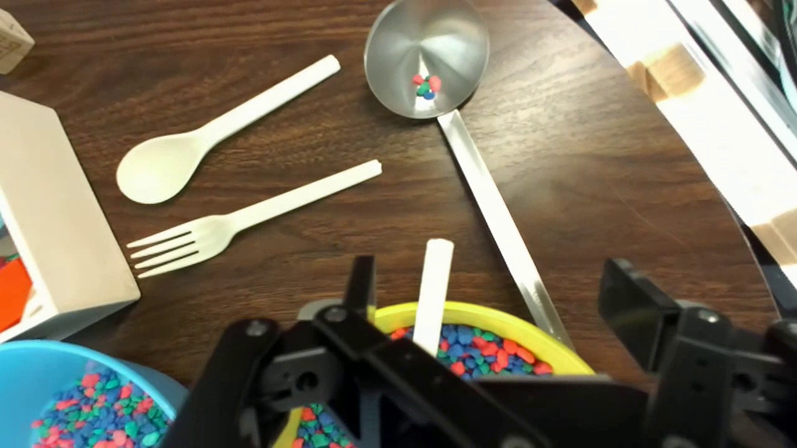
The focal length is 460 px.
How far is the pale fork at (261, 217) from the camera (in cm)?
27.7
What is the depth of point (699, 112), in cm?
39.4
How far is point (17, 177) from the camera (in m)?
0.232
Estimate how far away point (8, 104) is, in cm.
25.0
